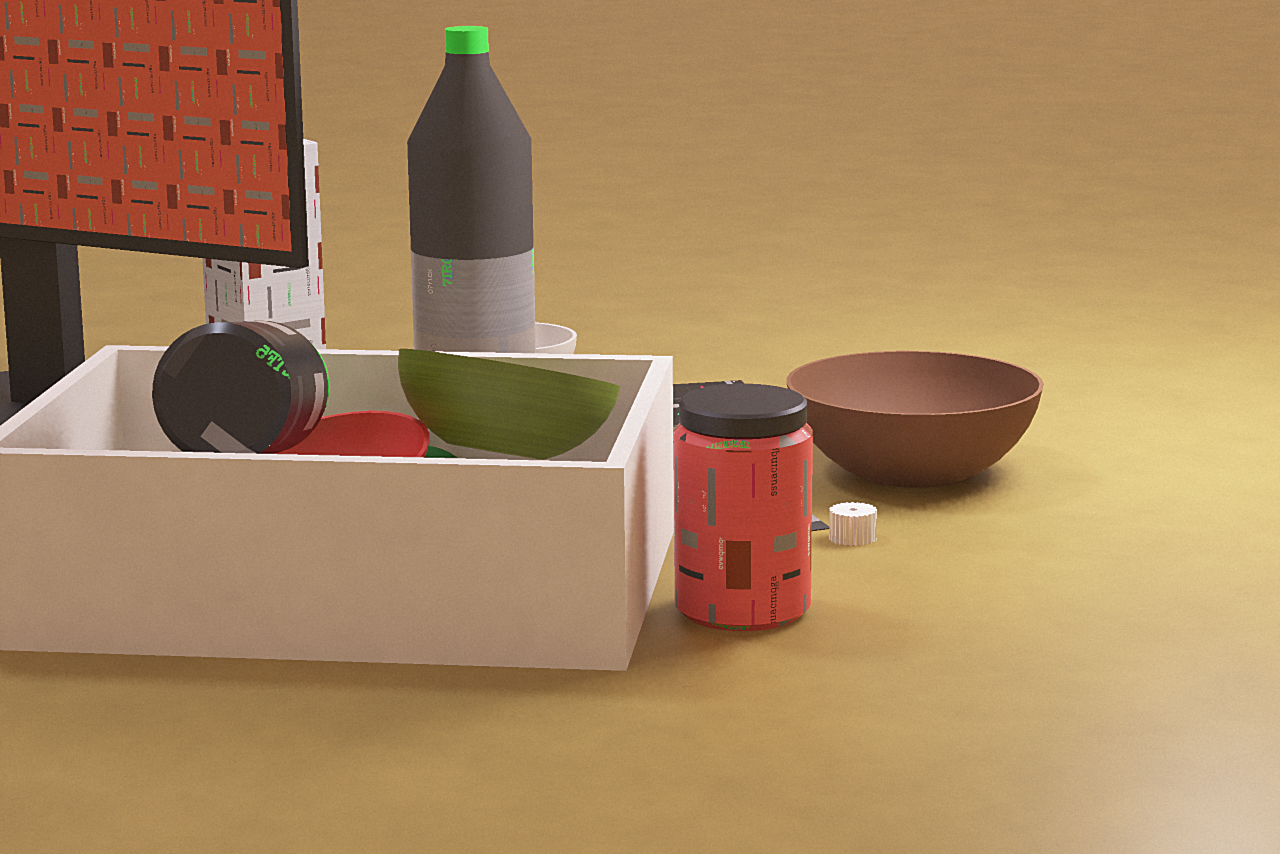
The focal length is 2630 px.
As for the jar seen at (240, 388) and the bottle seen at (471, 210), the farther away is the bottle.
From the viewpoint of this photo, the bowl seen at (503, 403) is 158 centimeters away.
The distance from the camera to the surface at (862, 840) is 127 centimeters.
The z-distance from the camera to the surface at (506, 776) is 135 centimeters.
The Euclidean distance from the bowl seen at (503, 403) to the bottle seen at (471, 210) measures 29 centimeters.
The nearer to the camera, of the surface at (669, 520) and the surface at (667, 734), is the surface at (667, 734).
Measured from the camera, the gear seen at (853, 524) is 171 centimeters away.
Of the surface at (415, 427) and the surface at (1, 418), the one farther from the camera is the surface at (1, 418).
